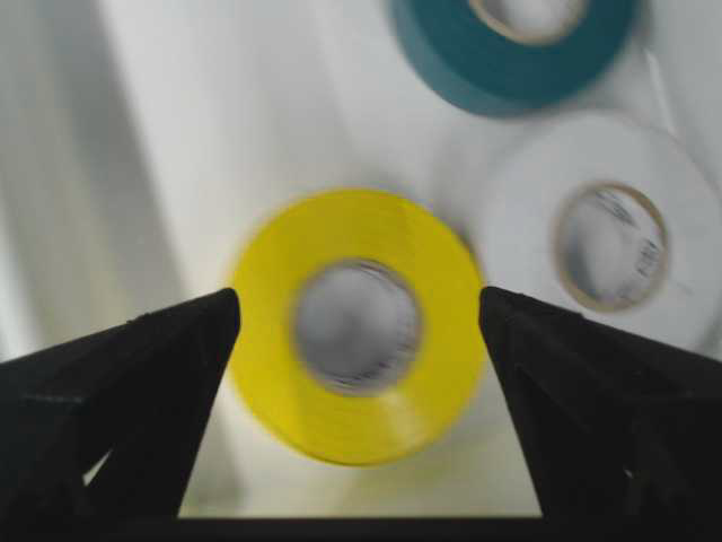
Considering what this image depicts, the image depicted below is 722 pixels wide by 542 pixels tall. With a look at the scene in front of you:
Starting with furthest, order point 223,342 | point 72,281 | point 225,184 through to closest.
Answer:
point 225,184, point 72,281, point 223,342

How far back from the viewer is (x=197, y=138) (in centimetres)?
20.7

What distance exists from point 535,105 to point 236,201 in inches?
3.45

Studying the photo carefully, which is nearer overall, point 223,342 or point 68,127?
point 223,342

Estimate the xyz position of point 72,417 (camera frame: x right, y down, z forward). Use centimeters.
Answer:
(-3.3, 1.6, 8.5)

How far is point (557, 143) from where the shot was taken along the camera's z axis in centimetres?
20.4

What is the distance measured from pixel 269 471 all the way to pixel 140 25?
13.0 cm

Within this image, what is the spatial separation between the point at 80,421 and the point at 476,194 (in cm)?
15.1

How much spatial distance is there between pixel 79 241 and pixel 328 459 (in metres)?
0.09

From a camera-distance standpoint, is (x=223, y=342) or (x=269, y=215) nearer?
(x=223, y=342)

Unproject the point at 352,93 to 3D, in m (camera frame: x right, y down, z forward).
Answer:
(-0.001, -0.055, 0.213)

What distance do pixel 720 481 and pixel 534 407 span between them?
53 mm

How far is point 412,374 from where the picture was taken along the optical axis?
0.20 meters

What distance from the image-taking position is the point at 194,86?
207 millimetres

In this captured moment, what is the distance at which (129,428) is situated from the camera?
0.335ft

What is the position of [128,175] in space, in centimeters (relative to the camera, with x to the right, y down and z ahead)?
(-6.3, -2.9, 20.3)

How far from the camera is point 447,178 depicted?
0.22 m

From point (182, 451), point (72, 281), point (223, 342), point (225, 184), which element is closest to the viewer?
point (182, 451)

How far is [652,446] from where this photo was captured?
0.08 metres

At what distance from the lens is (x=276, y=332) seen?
0.19 m

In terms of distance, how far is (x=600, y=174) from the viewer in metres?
0.21

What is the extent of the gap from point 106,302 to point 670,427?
0.15 metres
